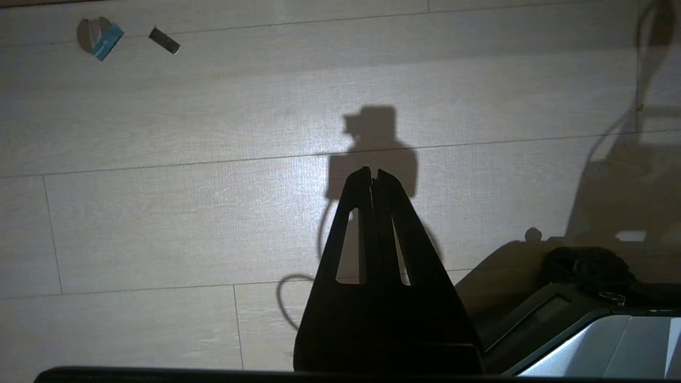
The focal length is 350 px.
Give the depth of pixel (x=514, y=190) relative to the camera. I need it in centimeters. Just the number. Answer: 53.3
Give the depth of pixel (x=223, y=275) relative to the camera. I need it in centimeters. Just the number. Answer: 55.3
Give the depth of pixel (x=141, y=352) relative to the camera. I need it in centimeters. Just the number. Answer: 57.3
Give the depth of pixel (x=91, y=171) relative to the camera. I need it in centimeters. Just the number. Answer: 54.1
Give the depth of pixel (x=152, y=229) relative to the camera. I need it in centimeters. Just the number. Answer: 54.8
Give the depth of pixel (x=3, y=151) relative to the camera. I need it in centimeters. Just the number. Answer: 54.3
